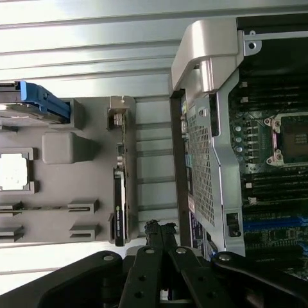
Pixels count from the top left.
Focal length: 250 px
### Does the surface at column 220, row 97 appear closer to the camera than the gpu located at column 119, row 206 in this picture?
(A) Yes
(B) No
A

### Depth to the surface at column 93, row 195, please.
(A) 65.6 centimetres
(B) 36.2 centimetres
B

### Give the depth of the surface at column 268, row 184 relative to the camera.
(A) 18.2 centimetres
(B) 68.8 centimetres
(C) 35.4 centimetres
C

### For this image, determine the depth of the surface at column 153, row 15.
(A) 36.7 centimetres
(B) 17.5 centimetres
A

